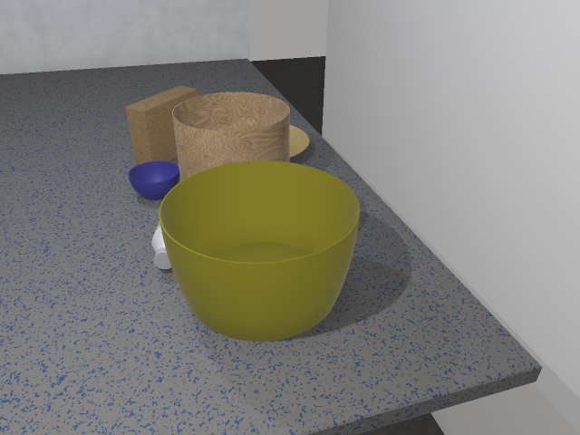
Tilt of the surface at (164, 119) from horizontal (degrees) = 90
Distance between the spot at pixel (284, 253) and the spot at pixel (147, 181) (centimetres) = 34.9
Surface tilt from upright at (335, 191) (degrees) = 2
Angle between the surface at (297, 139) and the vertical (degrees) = 65
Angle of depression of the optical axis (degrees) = 32
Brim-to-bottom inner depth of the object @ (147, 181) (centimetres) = 4.4
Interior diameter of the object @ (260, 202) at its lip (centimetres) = 25.2
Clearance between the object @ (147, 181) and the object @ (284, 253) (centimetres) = 17.8
